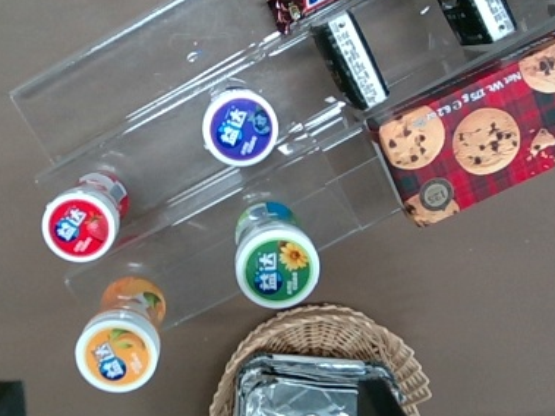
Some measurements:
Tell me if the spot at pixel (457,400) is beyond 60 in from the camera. No
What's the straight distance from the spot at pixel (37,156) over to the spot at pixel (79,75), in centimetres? 9.1 cm
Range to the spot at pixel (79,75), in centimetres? 53.7 cm
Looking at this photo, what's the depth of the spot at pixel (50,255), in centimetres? 58.0 cm
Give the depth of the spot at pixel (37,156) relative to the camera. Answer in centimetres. 55.4 cm
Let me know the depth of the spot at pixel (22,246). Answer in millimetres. 577 mm
